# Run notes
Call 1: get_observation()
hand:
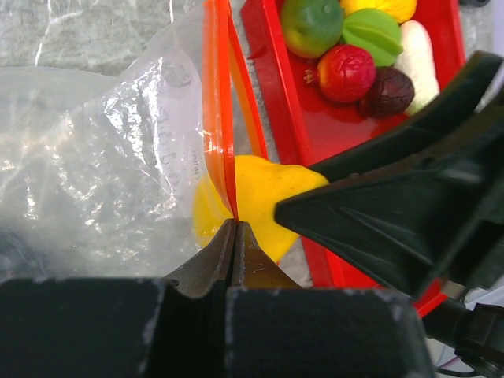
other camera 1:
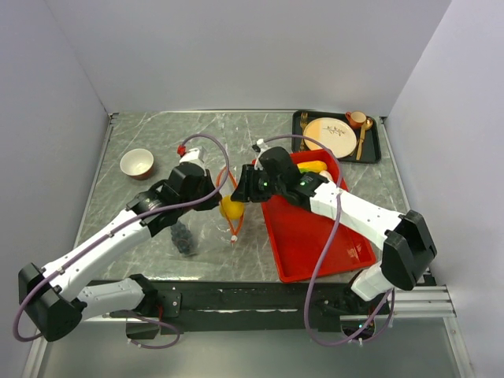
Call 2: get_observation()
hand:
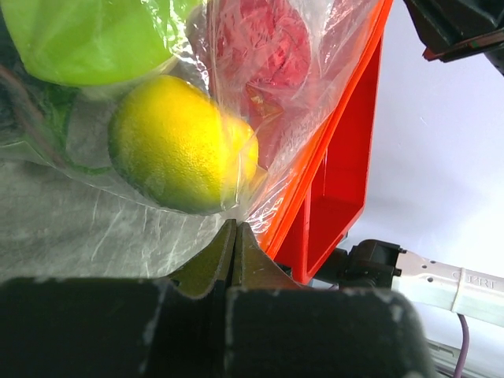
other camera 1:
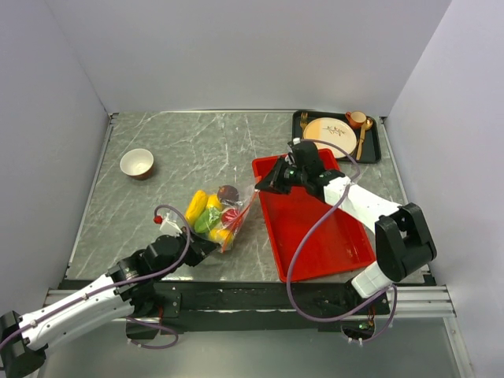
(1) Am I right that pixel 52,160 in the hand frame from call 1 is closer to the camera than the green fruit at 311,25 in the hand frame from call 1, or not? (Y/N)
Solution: Y
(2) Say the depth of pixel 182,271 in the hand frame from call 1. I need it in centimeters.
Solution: The depth is 8.6 centimeters.
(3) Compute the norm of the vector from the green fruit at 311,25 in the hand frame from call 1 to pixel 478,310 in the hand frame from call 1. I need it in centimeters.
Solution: Close to 43.3 centimeters.
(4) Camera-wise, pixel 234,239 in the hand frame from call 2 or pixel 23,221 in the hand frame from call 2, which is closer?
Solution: That's pixel 234,239 in the hand frame from call 2.
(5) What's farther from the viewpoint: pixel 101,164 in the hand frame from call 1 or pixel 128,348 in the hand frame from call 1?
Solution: Pixel 101,164 in the hand frame from call 1 is the farther one.
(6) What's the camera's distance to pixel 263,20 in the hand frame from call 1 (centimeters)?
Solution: Looks like 28.7 centimeters.
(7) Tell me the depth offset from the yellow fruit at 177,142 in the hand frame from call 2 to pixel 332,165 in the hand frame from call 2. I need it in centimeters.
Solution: Around 43.3 centimeters deeper.
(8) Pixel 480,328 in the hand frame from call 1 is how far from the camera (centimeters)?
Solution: The camera is 40.4 centimeters from pixel 480,328 in the hand frame from call 1.
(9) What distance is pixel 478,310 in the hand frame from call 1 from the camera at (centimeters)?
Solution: Somewhere near 42.1 centimeters.
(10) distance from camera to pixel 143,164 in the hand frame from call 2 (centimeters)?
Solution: The camera is 12.1 centimeters from pixel 143,164 in the hand frame from call 2.
